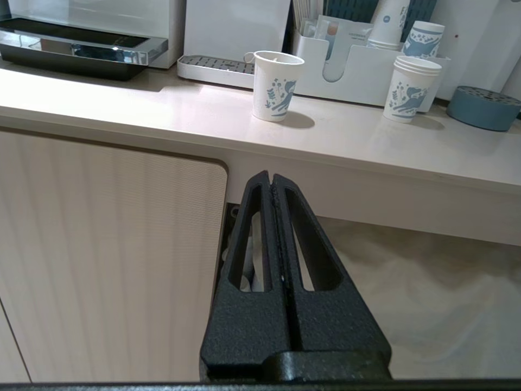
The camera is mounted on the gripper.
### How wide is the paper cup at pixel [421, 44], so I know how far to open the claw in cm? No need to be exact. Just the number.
6

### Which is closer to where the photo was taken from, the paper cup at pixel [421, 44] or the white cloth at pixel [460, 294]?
paper cup

